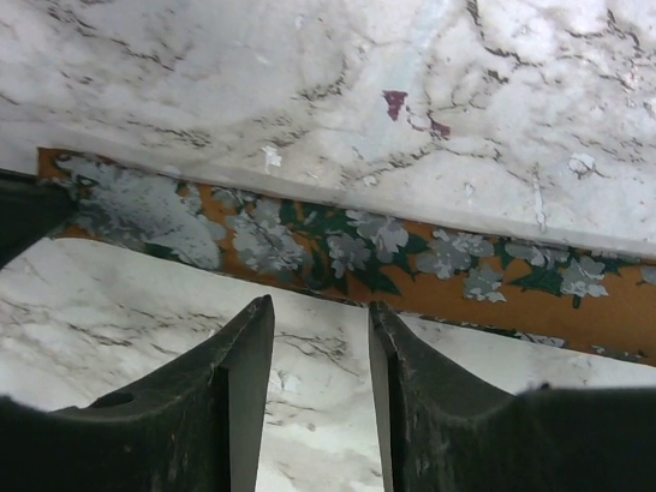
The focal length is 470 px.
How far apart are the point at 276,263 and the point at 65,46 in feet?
0.35

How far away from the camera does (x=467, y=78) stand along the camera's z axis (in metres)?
0.14

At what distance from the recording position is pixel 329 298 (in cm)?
18.0

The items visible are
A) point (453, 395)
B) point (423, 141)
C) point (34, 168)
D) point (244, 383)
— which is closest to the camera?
point (453, 395)

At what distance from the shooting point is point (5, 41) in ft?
0.55

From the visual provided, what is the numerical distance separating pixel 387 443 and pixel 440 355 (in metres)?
0.02

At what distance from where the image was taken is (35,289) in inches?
8.18

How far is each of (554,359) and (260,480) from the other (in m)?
0.15

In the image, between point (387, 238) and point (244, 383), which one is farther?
point (387, 238)

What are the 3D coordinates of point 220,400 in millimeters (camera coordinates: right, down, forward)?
(-20, 29, 87)

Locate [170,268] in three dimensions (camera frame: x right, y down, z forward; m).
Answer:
(-0.063, 0.009, 0.190)

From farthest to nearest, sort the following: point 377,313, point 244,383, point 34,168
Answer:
point 34,168, point 377,313, point 244,383

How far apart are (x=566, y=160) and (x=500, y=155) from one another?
0.02 meters

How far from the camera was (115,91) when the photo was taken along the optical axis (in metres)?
0.17

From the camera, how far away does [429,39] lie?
14.2 centimetres

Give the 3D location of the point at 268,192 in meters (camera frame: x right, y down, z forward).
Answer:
(-0.021, -0.019, 0.170)

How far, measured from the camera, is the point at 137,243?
0.614 feet

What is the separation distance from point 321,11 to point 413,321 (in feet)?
0.37

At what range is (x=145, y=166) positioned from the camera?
0.576ft

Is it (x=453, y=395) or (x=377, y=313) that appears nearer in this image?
(x=453, y=395)

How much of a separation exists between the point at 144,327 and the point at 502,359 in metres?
0.15

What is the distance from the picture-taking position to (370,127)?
6.10 inches

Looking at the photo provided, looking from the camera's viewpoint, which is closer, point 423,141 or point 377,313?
point 377,313
